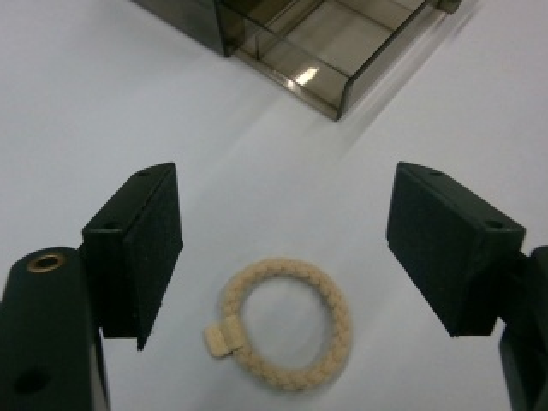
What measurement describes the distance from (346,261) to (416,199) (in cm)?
9.1

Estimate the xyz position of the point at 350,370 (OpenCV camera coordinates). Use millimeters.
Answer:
(32, 71, 160)

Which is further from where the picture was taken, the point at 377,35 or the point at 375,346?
the point at 377,35

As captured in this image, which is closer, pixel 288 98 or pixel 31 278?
pixel 31 278

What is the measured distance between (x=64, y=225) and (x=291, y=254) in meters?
0.123

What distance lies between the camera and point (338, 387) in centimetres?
15.7

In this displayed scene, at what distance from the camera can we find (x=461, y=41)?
0.237m

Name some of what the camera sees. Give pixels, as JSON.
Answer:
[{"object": "braided ring", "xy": [285, 324]}]

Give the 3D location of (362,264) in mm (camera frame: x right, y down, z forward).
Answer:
(42, 28, 179)

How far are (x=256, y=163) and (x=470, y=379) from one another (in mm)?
141

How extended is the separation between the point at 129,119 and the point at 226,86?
63 millimetres

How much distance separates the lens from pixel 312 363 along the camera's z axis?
0.161 meters

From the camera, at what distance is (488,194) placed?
0.192 m

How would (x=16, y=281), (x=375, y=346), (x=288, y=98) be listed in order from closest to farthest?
(x=16, y=281), (x=375, y=346), (x=288, y=98)

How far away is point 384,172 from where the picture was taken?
0.200 m

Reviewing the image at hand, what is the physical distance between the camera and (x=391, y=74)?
229 mm

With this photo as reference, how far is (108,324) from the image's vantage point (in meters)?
0.075

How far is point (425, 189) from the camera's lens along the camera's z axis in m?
0.091
